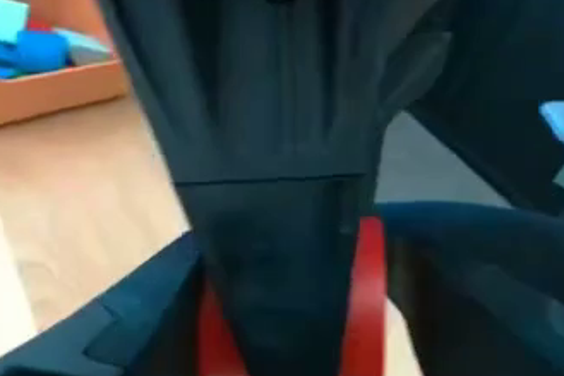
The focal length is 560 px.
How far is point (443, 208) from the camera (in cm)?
74.1
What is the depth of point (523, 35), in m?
2.033
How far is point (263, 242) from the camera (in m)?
0.082
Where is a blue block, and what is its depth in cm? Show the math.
Position in the image: (42, 47)
Opposite edges: (18, 52), (67, 52)
Span in pixels = 67 - 18 = 49 px
Physical span ≈ 3.2 cm
Distance = focal length × physical span / span in pixels = 560 × 3.2 / 49 = 36.6 cm
